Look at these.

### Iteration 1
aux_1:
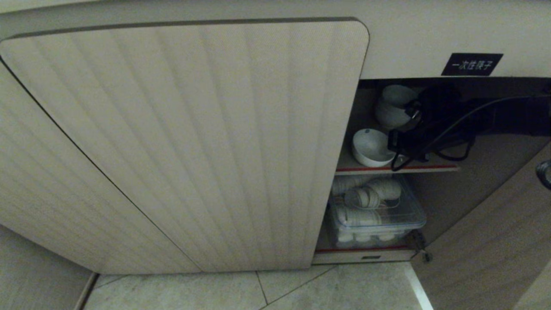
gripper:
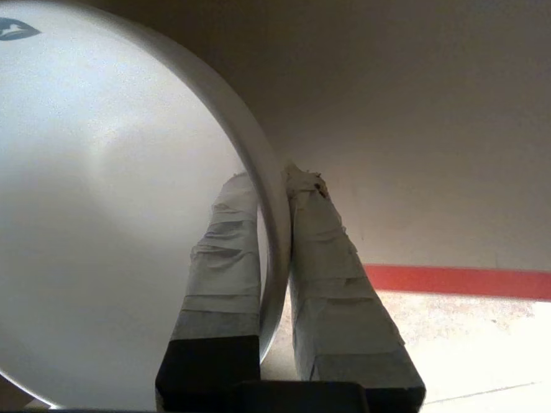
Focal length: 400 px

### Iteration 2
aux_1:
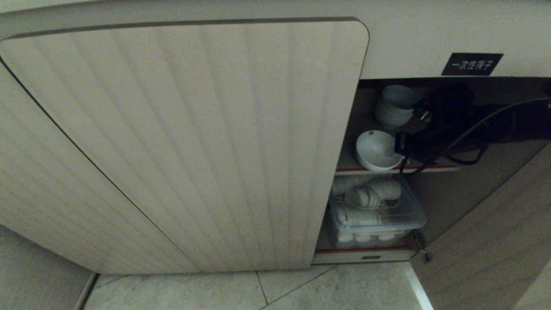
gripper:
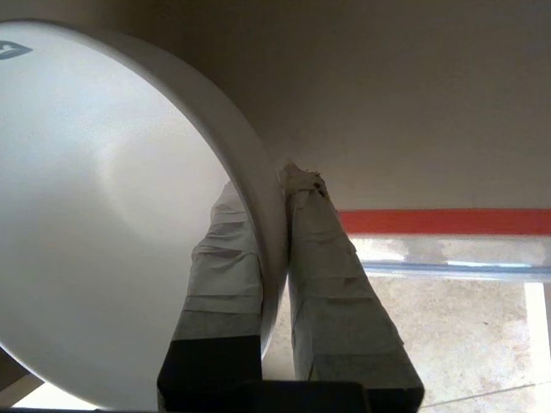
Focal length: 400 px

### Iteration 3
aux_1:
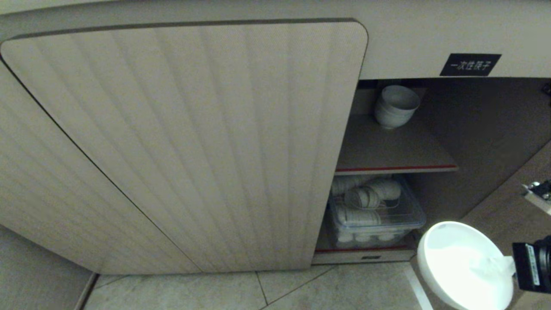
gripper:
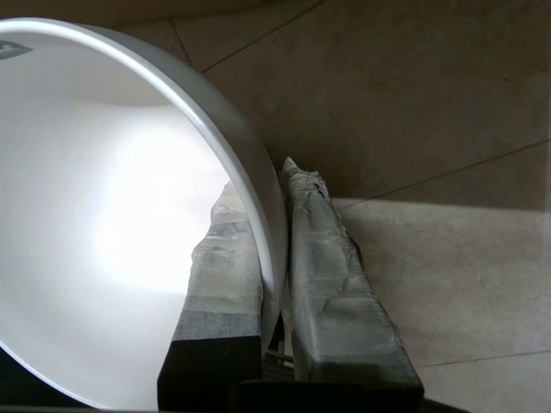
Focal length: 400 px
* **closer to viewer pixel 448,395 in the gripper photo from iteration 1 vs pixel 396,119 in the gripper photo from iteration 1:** pixel 396,119 in the gripper photo from iteration 1
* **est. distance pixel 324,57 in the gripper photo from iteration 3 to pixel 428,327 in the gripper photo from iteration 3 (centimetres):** 51.8
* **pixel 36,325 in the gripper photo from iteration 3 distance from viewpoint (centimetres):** 11.6
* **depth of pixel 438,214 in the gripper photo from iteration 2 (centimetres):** 14.7
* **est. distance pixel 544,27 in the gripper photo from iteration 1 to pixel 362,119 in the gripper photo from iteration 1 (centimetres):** 5.5
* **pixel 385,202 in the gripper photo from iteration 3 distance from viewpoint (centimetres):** 72.4
